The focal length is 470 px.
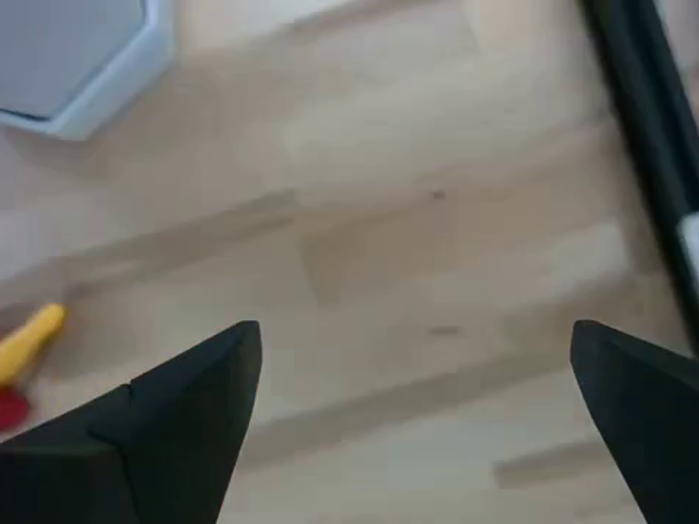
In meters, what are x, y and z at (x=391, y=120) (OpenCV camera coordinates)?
(0.019, -0.065, 0.216)

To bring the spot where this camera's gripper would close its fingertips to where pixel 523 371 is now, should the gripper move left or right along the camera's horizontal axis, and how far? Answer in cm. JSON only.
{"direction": "right", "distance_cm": 5.8}

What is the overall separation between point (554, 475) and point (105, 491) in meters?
0.199

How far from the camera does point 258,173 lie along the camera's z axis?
226mm

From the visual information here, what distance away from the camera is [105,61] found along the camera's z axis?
0.677 ft

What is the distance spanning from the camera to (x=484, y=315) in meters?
0.207

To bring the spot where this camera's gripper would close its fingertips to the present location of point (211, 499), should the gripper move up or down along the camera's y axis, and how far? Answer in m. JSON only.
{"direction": "down", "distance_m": 0.024}

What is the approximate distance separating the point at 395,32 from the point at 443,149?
5.9cm

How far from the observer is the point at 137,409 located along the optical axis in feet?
0.220

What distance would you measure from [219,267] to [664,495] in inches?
7.65

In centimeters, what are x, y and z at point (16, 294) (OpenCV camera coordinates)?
(-16.4, 1.6, 24.6)

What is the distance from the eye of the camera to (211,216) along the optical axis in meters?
0.229

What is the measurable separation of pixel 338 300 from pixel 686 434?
0.159 meters

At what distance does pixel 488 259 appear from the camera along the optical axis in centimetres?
20.7

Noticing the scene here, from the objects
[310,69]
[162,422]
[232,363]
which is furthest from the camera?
[310,69]

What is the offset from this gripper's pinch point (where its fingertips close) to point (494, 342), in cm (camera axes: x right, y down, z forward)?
(4.6, 1.8, 9.8)

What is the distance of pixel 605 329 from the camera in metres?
0.096

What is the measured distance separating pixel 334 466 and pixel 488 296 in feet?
0.344

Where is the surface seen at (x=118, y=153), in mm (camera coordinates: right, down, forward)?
(-111, -53, 238)

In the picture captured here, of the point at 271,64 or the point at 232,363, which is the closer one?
the point at 232,363

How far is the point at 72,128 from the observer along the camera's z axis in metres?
0.225

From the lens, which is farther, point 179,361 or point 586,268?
point 586,268

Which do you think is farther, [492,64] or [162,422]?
[492,64]

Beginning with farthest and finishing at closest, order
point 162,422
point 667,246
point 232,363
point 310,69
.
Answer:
1. point 310,69
2. point 667,246
3. point 232,363
4. point 162,422

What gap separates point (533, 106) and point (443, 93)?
0.133ft

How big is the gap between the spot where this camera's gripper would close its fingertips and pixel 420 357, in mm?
108

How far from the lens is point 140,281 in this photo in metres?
0.235
